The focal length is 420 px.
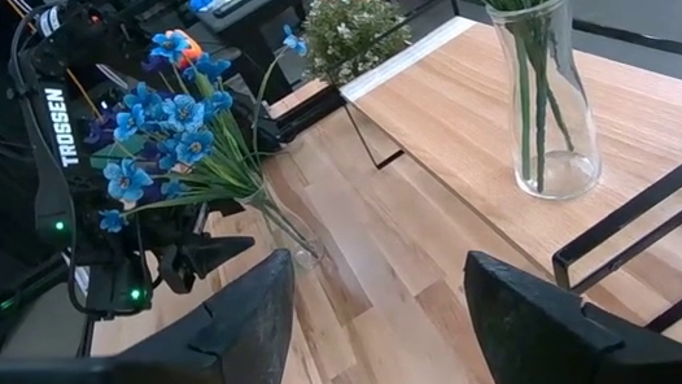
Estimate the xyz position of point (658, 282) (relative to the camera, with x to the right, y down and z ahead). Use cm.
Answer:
(28.6, 8.2, 37.1)

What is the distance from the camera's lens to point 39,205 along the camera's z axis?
0.48 meters

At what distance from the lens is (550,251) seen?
27.1 cm

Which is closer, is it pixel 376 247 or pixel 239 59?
pixel 376 247

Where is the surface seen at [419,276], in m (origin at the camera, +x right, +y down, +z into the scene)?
(0.091, 0.098, 0.484)

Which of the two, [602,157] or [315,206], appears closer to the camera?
[602,157]

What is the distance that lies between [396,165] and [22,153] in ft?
2.03

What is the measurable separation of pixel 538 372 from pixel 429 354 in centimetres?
36.8

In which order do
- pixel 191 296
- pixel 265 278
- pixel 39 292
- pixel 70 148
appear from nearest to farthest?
pixel 265 278 < pixel 70 148 < pixel 191 296 < pixel 39 292

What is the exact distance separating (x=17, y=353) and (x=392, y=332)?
2594mm

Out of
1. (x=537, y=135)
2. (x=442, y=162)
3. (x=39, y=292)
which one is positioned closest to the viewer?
(x=537, y=135)

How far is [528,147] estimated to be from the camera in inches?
11.39

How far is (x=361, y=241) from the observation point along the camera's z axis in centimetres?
56.1

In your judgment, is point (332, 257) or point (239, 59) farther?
point (239, 59)

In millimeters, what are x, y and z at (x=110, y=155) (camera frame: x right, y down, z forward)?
(-210, -34, 384)

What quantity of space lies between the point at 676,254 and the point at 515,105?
0.25m

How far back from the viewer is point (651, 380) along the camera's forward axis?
49 millimetres

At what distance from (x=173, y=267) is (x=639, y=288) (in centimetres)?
46.8

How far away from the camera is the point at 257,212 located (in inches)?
27.99

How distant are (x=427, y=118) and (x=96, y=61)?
43.0cm

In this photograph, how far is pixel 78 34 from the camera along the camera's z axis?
504 millimetres

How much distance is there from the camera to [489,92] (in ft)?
1.38

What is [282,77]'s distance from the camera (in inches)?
50.28
